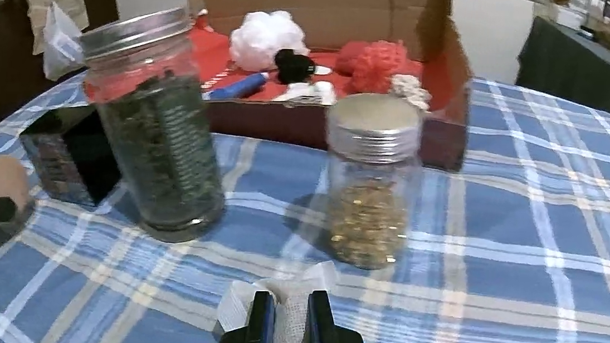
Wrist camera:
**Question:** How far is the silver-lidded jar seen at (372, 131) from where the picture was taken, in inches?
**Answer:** 5.0 in

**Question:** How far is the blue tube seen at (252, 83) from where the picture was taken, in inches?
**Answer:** 12.8 in

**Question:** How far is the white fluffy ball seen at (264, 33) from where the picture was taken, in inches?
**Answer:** 14.2 in

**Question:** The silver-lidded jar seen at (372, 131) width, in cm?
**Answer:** 4.1 cm

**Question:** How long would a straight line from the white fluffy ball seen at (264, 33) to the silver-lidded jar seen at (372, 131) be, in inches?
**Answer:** 11.9 in

